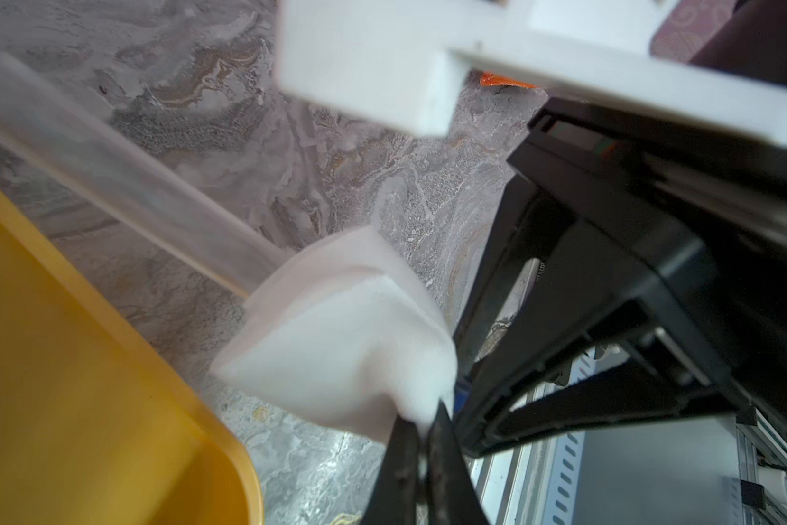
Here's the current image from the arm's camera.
Prompt: Estimate the sideways and vertical offset of the yellow plastic tray @ (99, 443) from the gripper's line of sight. Round it.
Response: In the plane perpendicular to the gripper's axis, the tool must move to align with the yellow plastic tray @ (99, 443) by 15 centimeters left and 6 centimeters down.

Prompt: How much approach distance remains between the fingertips and the yellow plastic tray @ (99, 443)? Round it.
Response: Along the tool axis, the yellow plastic tray @ (99, 443) sits beyond the tool tip by 3 centimeters.

